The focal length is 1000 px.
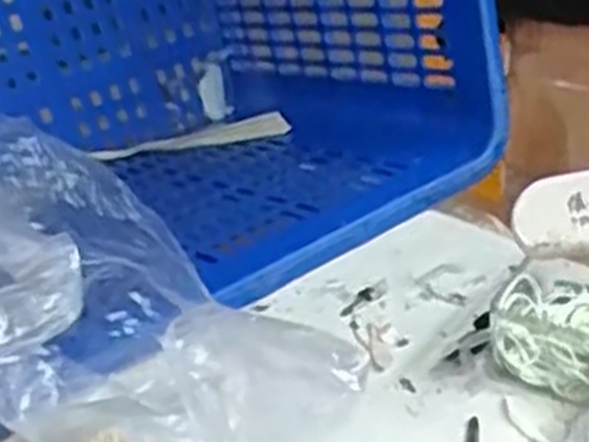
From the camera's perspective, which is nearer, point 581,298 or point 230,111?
point 581,298

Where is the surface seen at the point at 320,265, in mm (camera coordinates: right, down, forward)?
(18, 31, 708)

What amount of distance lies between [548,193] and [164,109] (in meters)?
0.720

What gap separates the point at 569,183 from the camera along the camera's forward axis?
1.062ft

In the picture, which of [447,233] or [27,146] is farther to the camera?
[447,233]

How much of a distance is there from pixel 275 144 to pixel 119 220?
0.428 meters

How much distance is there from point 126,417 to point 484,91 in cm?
38.6

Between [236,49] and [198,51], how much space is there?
39 mm

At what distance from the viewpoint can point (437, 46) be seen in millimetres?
800

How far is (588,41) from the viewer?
1639mm

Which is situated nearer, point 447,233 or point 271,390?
point 271,390

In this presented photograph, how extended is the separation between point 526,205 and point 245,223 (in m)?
0.440

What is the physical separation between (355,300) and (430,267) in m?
0.062

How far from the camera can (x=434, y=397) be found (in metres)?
0.576

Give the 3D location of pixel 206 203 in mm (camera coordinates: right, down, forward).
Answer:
(-72, -14, 835)

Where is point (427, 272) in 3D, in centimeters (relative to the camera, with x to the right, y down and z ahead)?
(9.1, 3.5, 68.3)

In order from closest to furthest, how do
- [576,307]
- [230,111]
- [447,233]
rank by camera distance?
[576,307] < [447,233] < [230,111]

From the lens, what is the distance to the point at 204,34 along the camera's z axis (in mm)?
1015

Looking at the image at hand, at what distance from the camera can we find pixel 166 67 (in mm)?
1002

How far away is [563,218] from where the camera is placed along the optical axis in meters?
0.325

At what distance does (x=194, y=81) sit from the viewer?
40.40 inches

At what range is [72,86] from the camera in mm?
1011

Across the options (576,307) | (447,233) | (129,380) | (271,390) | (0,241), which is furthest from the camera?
(447,233)
